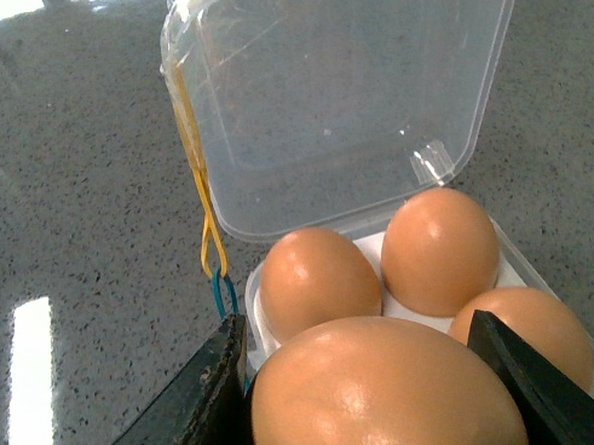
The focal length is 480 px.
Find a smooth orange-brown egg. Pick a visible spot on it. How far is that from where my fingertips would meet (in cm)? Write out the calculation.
Where the fingertips would meet: at (348, 329), depth: about 10.0 cm
Smooth orange-brown egg: at (439, 244), depth: about 16.0 cm
Ahead = object depth - fingertip depth = 16.0 - 10.0 = 6.0 cm
Right of the fingertips: about 3.5 cm
Down from the fingertips: about -1.5 cm
Total distance = sqrt(ahead^2 + right^2 + down^2) = sqrt(6.0^2 + 3.5^2 + (-1.5)^2) = 7.1 cm
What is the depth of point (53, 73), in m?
0.422
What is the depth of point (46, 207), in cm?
28.6
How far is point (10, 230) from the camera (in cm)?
27.5
